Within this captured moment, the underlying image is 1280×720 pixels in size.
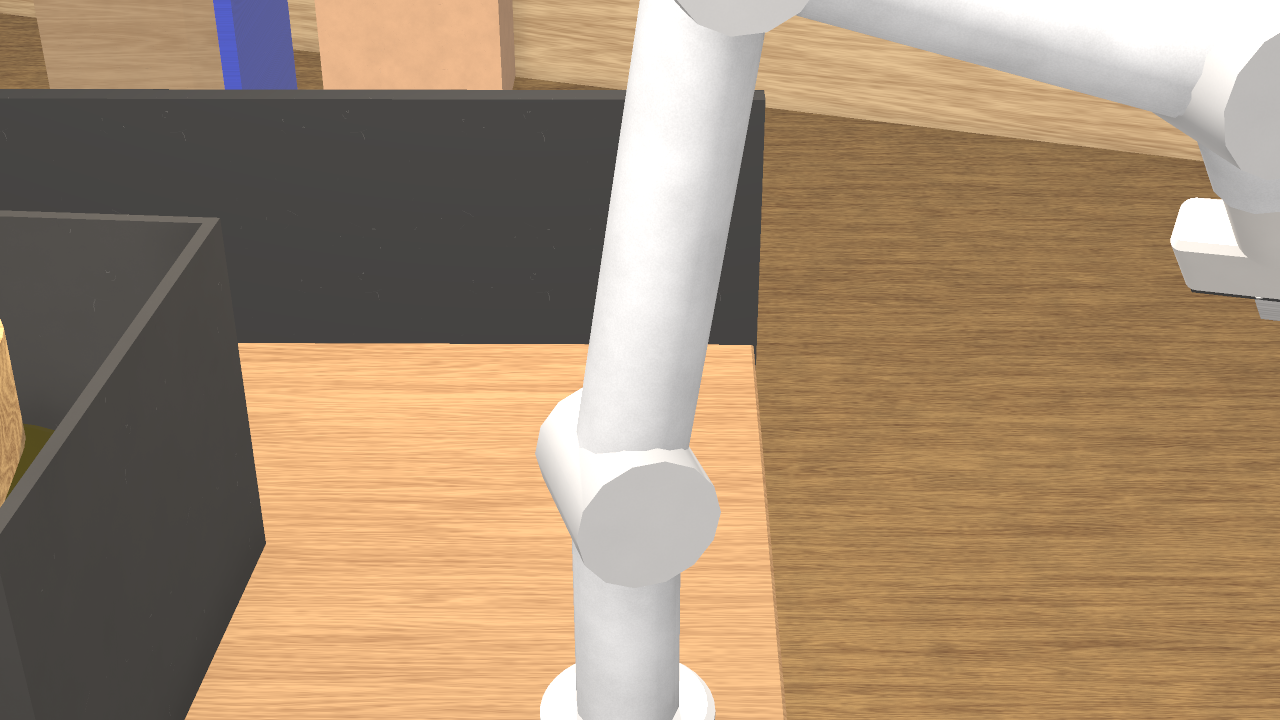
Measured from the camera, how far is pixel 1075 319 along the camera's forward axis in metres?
3.142

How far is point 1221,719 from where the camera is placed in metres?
2.207

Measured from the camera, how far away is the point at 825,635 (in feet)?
7.734

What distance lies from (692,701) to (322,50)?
3.205 metres

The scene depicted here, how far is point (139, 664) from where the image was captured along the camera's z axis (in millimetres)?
832

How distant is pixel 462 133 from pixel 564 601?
1.480 feet

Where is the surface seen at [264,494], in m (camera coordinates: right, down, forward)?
(-0.240, 0.086, 1.082)

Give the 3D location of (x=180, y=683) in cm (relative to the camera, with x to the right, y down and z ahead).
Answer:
(-24.2, 17.0, 89.2)

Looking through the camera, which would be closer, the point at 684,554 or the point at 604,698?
the point at 684,554

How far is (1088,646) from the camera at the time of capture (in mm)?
2335

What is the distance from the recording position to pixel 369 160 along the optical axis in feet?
4.296

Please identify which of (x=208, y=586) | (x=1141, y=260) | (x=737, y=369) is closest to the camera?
(x=208, y=586)

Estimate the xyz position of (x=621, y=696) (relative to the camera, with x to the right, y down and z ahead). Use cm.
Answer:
(-0.9, 16.4, 82.4)

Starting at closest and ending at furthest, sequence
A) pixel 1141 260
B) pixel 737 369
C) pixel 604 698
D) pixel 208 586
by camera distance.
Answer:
pixel 604 698, pixel 208 586, pixel 737 369, pixel 1141 260

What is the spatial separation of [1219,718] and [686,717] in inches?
61.84

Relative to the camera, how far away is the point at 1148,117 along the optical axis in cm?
376.5

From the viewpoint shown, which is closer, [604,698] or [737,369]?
[604,698]

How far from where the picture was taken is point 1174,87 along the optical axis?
67.8cm

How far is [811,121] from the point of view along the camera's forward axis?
13.056 ft

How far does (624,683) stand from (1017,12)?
1.203 ft

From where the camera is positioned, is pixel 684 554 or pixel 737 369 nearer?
pixel 684 554

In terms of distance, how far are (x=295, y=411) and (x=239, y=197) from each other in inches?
9.42

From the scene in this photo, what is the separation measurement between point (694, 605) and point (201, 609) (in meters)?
0.277
